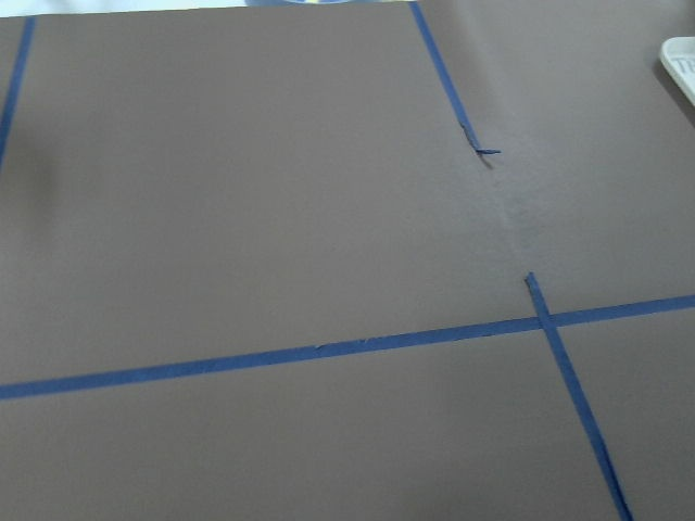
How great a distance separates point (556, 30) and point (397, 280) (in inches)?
14.26

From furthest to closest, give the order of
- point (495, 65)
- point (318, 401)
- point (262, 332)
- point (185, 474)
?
point (495, 65) > point (262, 332) > point (318, 401) > point (185, 474)

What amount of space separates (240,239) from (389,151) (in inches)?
5.94

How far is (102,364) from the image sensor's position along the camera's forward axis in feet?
1.072

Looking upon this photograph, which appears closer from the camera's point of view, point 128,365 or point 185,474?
point 185,474

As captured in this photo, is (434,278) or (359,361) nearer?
(359,361)

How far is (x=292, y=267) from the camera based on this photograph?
0.372m

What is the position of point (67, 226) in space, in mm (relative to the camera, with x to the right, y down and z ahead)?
(-210, -28, 378)

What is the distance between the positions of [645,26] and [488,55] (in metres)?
0.199

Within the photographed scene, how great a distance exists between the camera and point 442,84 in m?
0.485

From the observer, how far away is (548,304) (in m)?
0.370

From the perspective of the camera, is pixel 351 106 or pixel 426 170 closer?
pixel 426 170

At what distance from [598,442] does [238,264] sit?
27.0 cm

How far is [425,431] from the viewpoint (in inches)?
12.51

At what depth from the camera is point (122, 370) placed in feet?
1.068

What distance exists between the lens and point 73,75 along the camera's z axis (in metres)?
0.460

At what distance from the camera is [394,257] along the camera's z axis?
38.2 cm

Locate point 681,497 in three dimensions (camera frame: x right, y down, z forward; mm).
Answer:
(204, 143, 306)

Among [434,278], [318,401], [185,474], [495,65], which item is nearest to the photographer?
[185,474]

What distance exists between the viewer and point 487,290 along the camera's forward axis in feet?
1.222

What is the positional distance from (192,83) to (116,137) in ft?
0.290

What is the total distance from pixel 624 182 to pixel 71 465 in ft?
1.523

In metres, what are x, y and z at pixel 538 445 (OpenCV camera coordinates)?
(0.119, 0.115, 0.317)
